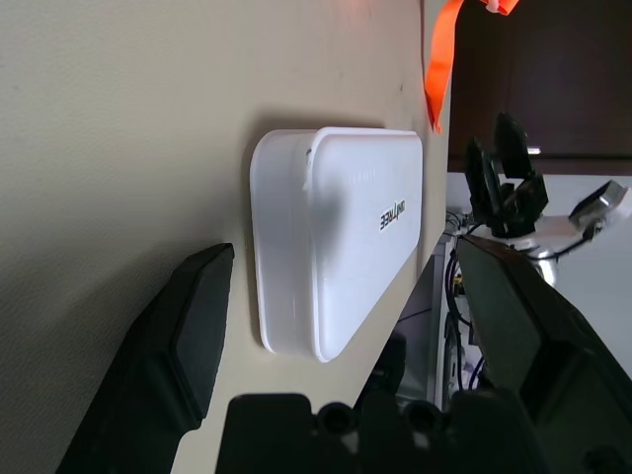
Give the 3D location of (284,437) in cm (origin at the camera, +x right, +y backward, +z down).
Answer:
(-0.5, -5.9, 3.0)

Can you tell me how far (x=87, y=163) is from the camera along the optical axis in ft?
0.291

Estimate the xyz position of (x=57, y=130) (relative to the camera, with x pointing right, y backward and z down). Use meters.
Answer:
(-0.055, -0.082, -0.023)

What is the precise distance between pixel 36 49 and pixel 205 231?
0.065 metres

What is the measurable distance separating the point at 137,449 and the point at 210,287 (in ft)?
0.137

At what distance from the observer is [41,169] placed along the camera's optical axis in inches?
3.14

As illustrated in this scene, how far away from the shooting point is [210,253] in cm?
11.9

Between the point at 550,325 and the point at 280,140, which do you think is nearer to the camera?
the point at 550,325

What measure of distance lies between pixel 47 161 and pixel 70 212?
0.012 meters

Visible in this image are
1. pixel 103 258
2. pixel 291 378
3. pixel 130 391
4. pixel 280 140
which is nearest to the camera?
pixel 130 391

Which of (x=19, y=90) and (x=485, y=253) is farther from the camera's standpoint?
(x=485, y=253)

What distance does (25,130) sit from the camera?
3.01 inches

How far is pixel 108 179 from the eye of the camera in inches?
3.69

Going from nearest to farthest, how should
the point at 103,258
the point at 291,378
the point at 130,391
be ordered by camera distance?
the point at 130,391 → the point at 103,258 → the point at 291,378

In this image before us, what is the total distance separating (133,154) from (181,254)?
3.3cm

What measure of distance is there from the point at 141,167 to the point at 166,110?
1.8cm

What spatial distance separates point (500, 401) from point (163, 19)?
11.8cm

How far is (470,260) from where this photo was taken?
11.6 cm

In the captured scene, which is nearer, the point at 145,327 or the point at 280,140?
the point at 145,327

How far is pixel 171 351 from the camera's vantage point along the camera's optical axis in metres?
0.076

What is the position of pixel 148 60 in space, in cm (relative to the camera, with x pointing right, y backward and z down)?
(-4.4, -10.1, -4.6)

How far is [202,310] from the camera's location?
9.5 centimetres

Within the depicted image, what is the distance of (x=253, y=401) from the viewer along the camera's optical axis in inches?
2.63
